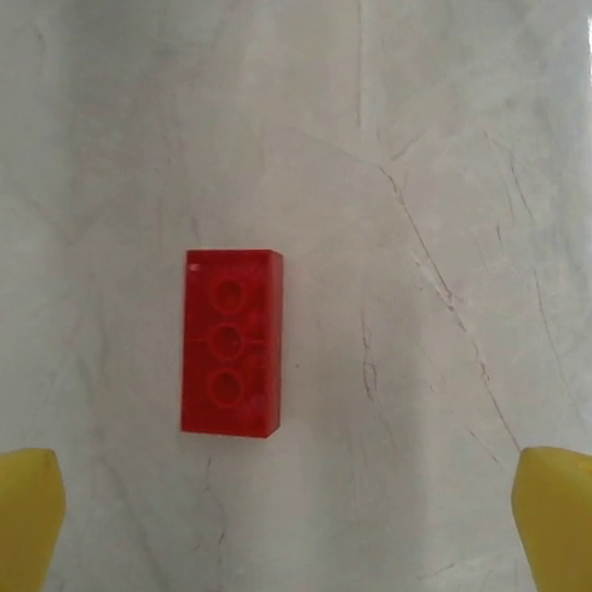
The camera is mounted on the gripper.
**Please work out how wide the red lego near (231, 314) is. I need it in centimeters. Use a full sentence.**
The real-world width of the red lego near (231, 314) is close to 3.4 cm.

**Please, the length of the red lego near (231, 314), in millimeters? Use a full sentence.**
The longest side of the red lego near (231, 314) is approximately 63 mm.

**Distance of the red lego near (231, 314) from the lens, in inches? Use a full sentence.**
The camera sees the red lego near (231, 314) at a depth of 7.7 in.

